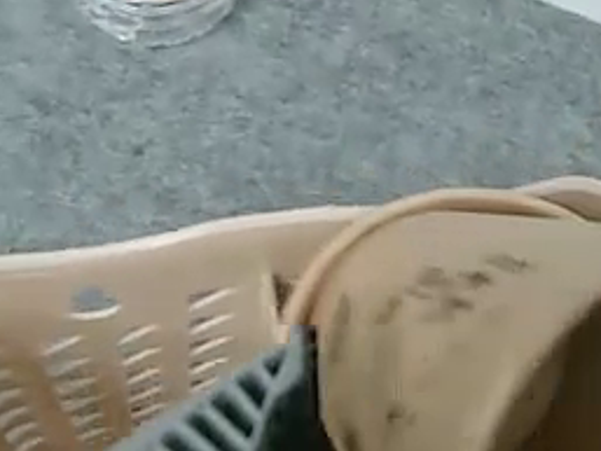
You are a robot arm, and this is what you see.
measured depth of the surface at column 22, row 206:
14 in
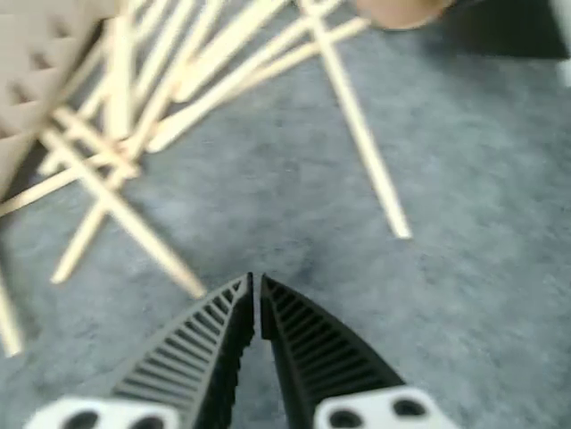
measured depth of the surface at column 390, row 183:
7 in
